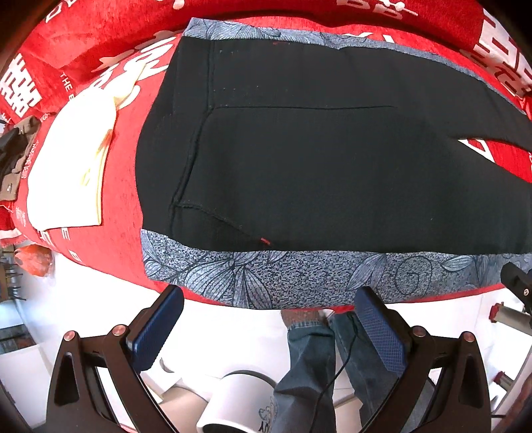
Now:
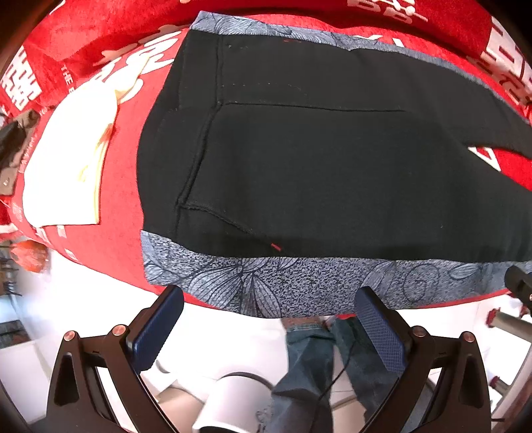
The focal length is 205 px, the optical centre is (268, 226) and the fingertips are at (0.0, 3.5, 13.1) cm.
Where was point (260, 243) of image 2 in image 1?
[249, 238]
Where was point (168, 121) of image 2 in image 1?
[163, 126]
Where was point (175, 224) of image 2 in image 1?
[171, 222]
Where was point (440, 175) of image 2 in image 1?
[429, 168]
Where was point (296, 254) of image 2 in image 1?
[285, 248]
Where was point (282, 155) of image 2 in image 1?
[270, 155]
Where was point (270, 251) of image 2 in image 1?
[260, 246]
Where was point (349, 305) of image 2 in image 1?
[339, 297]
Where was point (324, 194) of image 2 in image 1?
[311, 190]
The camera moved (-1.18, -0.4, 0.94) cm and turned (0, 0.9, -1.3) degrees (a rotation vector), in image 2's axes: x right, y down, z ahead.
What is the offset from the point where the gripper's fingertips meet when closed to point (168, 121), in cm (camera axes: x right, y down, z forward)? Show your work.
Same point in image 1: (163, 126)
Lens distortion: too large to triangulate
Depth by eye: about 16.2 cm
Right of the camera: about -9.6 cm
Down from the camera: about -10.1 cm
From the fingertips = (right, down, depth) - fingertips = (-9.6, -10.1, 16.2) - (0.0, 3.5, 13.1) = (-9.6, -13.6, 3.1) cm
If I closed now, would that point be between the fingertips? no
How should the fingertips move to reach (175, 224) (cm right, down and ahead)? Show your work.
Same point in image 1: (171, 222)
Lens distortion: small
Corrected for the turn = (171, 222) rotated by (0, -0.9, 1.3) degrees = (167, 220)
Disparity in x = 167 - 175 = -8 px, too small to triangulate
Depth by eye: about 15.5 cm
Right of the camera: about -7.5 cm
Down from the camera: about -0.1 cm
From the fingertips = (right, down, depth) - fingertips = (-7.5, -0.1, 15.5) - (0.0, 3.5, 13.1) = (-7.5, -3.6, 2.4) cm
If I closed now, would that point be between the fingertips? no
